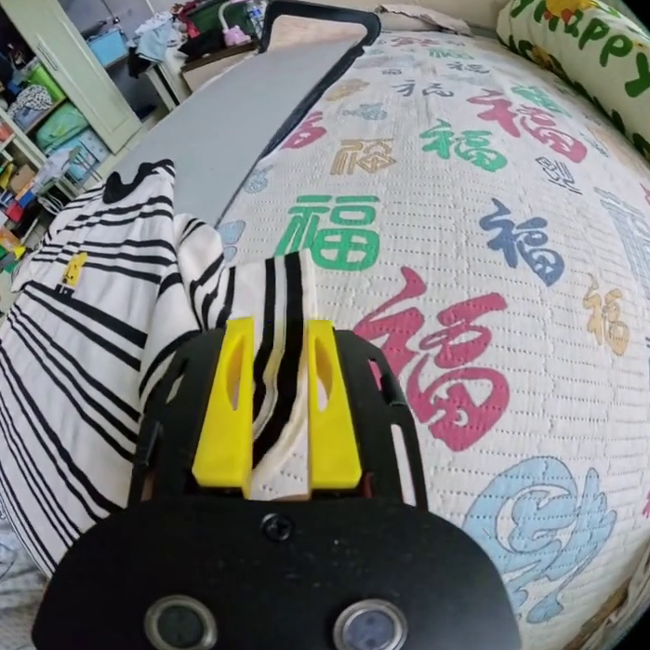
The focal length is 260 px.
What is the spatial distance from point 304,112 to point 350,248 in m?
0.32

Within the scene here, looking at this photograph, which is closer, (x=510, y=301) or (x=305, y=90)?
(x=510, y=301)

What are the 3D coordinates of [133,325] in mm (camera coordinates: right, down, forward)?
(-186, 1, 211)

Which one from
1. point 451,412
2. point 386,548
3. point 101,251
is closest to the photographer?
point 386,548

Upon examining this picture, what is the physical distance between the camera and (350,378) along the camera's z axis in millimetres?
87

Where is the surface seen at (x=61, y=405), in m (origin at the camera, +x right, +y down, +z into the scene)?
(-0.292, 0.094, 0.187)

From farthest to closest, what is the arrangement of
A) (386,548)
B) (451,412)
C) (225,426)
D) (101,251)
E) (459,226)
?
(101,251) → (459,226) → (451,412) → (225,426) → (386,548)

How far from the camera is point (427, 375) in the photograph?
6.77 inches

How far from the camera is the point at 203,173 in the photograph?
312mm

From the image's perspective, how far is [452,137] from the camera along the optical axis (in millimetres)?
268

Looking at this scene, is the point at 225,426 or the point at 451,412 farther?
the point at 451,412

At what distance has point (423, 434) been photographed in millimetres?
157

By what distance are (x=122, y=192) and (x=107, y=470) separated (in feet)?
1.44

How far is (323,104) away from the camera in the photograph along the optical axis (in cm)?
36.5

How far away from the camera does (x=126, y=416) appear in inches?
6.94

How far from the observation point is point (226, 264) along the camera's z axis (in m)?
0.24

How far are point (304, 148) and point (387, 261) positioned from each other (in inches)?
8.69

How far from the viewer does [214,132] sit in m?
0.37

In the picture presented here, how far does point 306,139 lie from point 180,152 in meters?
0.25

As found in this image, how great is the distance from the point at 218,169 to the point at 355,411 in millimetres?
371

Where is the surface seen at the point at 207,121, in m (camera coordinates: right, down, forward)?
(-0.229, -0.434, 0.413)

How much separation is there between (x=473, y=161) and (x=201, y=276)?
0.32 meters

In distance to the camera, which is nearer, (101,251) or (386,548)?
(386,548)
